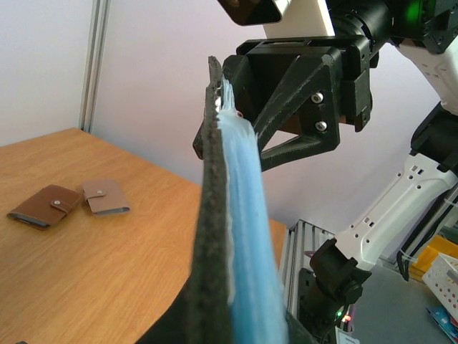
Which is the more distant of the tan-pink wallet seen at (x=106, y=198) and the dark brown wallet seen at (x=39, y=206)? the tan-pink wallet
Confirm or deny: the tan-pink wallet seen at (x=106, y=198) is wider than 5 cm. yes
